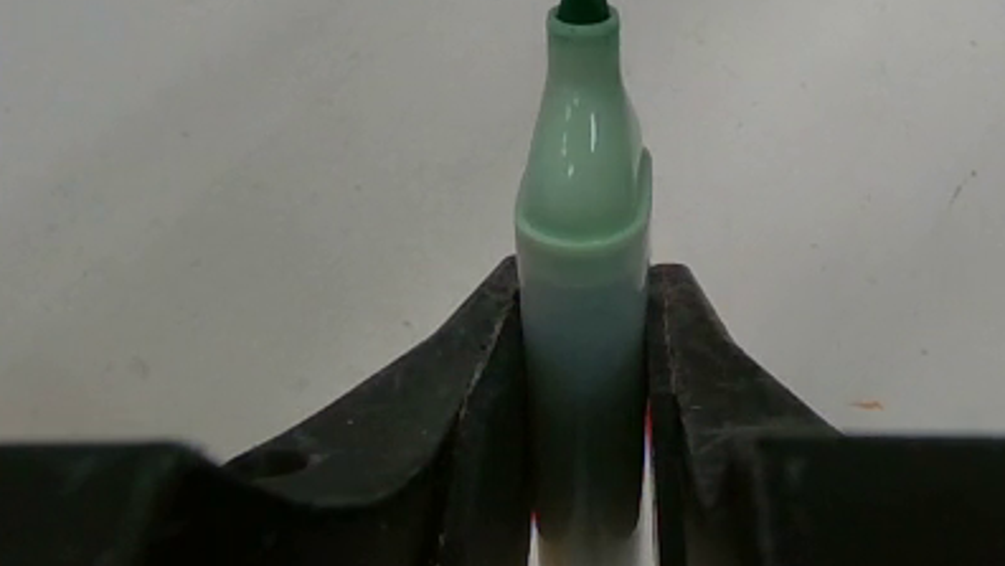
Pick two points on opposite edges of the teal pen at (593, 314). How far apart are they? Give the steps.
Physical size ≈ 1.4 cm
Edge pixels: (521, 314), (643, 314)
Size in pixels = 643 - 521 = 122 px
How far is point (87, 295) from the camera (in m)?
0.34
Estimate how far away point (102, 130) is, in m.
0.38
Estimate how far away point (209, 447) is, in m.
0.33
